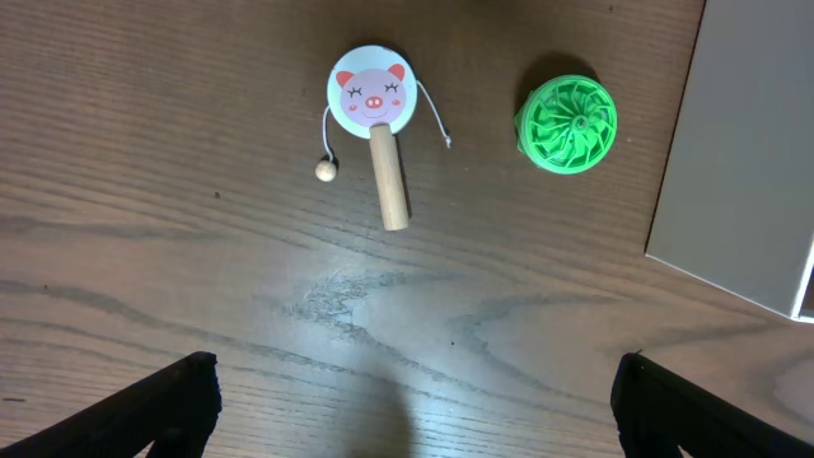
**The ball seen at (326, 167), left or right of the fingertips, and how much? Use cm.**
Probably 4.8 cm to the left.

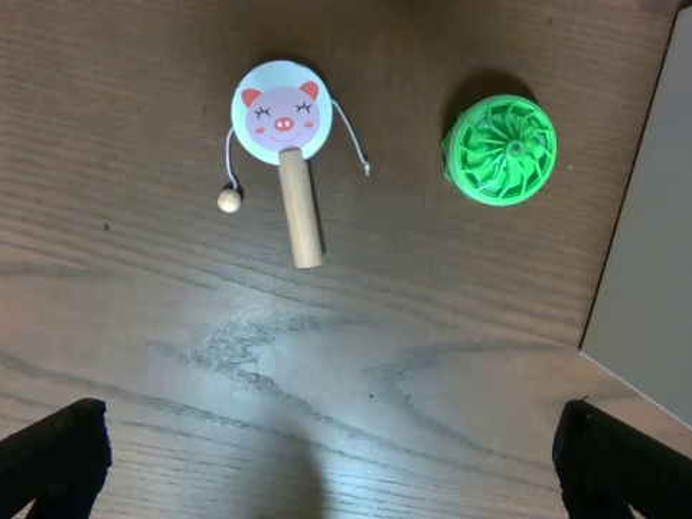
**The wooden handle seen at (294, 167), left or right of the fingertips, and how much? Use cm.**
Probably 1.4 cm to the left.

